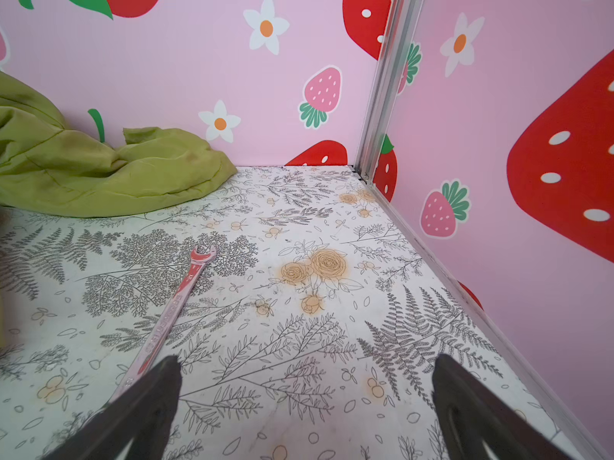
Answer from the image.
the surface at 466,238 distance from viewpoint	326 millimetres
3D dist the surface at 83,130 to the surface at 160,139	126 millimetres
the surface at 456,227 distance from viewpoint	342 millimetres
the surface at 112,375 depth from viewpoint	180 millimetres
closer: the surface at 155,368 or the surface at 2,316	the surface at 155,368
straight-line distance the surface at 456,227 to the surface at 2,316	456 millimetres
